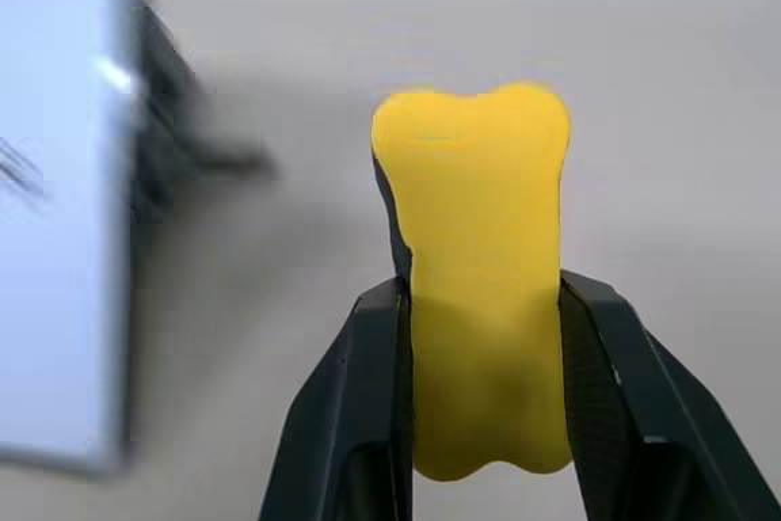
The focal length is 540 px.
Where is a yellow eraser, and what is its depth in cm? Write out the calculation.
Position in the image: (471, 164)
Edges: (468, 96), (494, 460)
Size in pixels = sqrt((494 - 468)**2 + (460 - 96)**2) = 365 px
Real size ~ 6.2 cm
Depth = focal length * real size / size in pixels = 540 * 6.2 / 365 = 9.2 cm
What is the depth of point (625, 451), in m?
0.06
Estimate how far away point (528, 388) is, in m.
0.09
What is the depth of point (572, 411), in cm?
8.4
